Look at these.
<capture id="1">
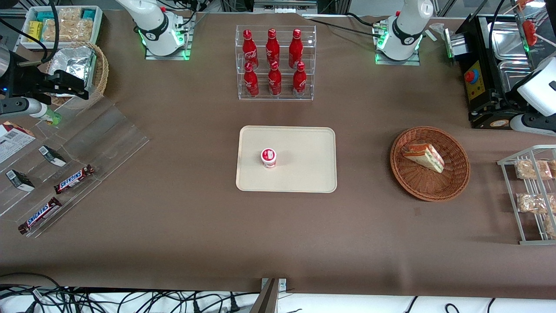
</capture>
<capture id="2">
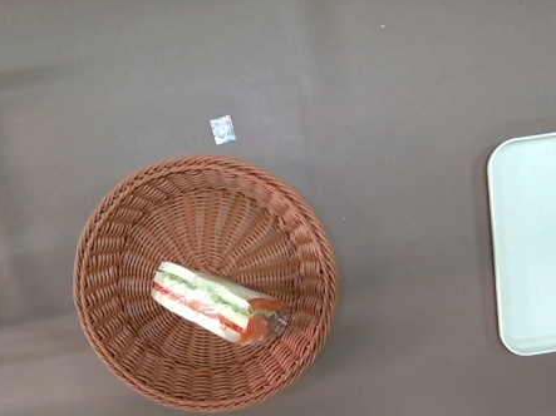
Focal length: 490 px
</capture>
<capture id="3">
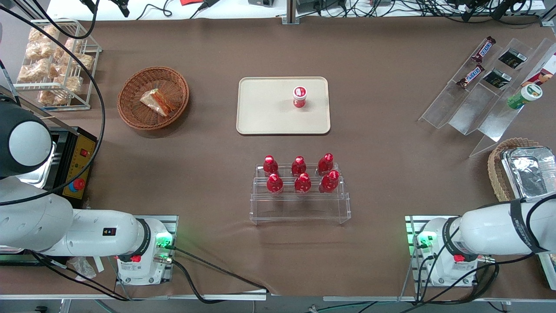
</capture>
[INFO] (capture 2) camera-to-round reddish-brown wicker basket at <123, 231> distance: 22 in
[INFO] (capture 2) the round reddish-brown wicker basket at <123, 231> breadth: 12 in
